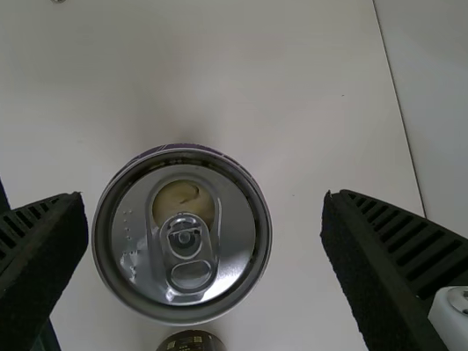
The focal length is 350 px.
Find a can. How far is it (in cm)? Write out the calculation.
Pixel: (182, 225)
Opposite edges: (133, 308), (232, 159)
Size in the image = sqrt((232 - 133)**2 + (308 - 159)**2) = 179 px
True size ~ 5.4 cm
Distance from the camera = focal length * true size / size in the image = 350 * 5.4 / 179 = 10.6 cm
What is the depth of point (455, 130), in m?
0.229
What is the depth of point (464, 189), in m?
0.236
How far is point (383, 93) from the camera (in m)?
0.265
